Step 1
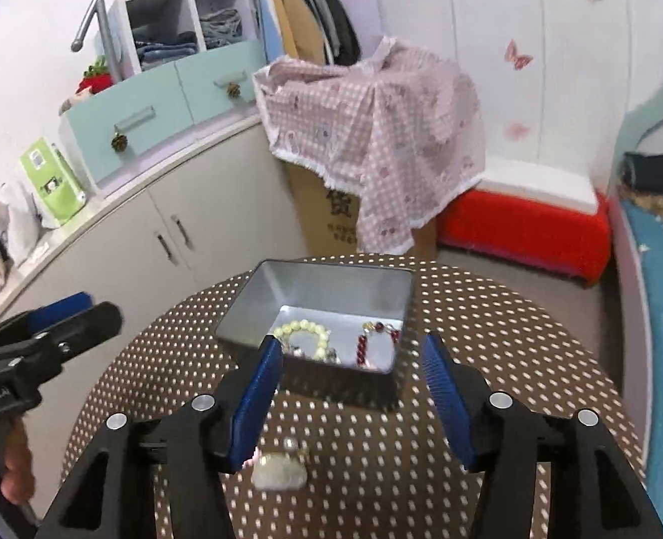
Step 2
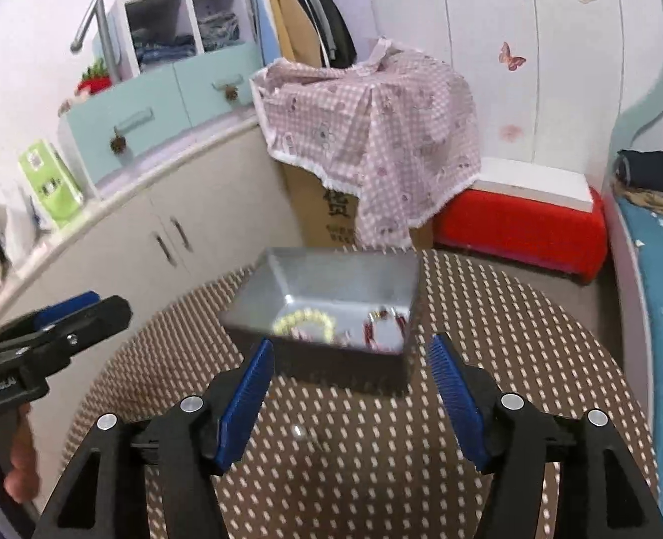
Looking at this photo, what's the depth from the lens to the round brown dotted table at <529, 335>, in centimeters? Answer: approximately 22.8 cm
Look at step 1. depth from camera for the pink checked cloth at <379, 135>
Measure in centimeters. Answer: approximately 73.1 cm
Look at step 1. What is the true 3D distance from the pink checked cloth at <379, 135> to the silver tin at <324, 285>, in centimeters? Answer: approximately 58.7 cm
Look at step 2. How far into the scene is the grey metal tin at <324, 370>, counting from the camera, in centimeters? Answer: approximately 22.0 cm
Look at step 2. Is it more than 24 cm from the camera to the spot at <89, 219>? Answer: yes
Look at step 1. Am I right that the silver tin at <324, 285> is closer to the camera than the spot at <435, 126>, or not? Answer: yes
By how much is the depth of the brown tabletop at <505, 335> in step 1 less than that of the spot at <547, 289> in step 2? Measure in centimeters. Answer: 85.1 cm
